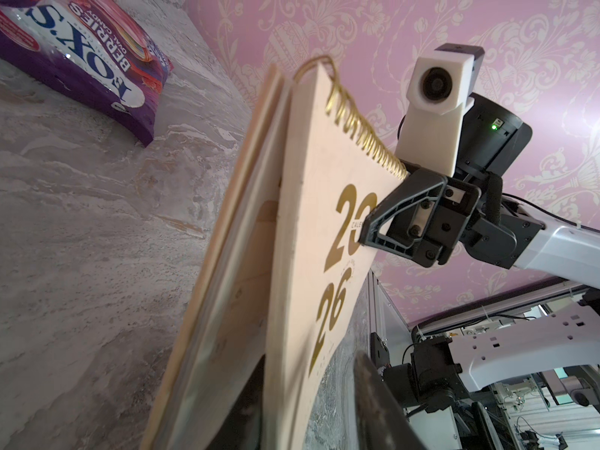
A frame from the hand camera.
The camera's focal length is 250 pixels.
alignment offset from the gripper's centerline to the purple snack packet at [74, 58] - 191 mm left, 106 mm up
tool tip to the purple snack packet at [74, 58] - 278 mm
